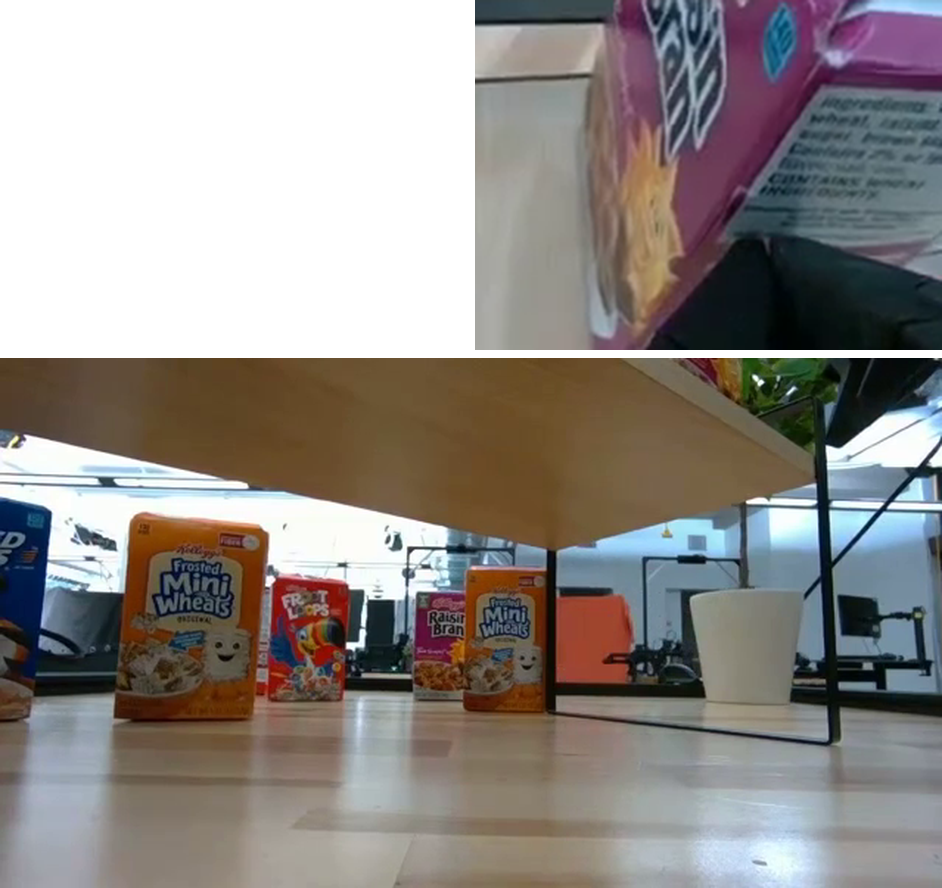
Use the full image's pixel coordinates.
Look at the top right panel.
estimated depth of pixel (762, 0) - 0.10 m
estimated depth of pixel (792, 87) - 0.09 m
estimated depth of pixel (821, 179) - 0.11 m
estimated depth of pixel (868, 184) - 0.11 m
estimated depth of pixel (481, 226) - 0.18 m
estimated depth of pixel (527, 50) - 0.40 m
